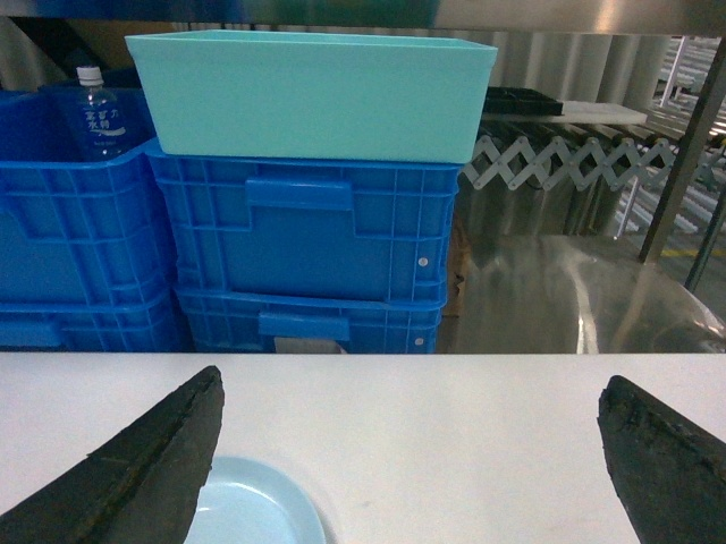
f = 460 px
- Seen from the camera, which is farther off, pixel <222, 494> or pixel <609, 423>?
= pixel <222, 494>
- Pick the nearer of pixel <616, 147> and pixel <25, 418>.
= pixel <25, 418>
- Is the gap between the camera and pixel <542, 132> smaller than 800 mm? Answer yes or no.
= No
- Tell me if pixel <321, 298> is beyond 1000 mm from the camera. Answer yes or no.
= No
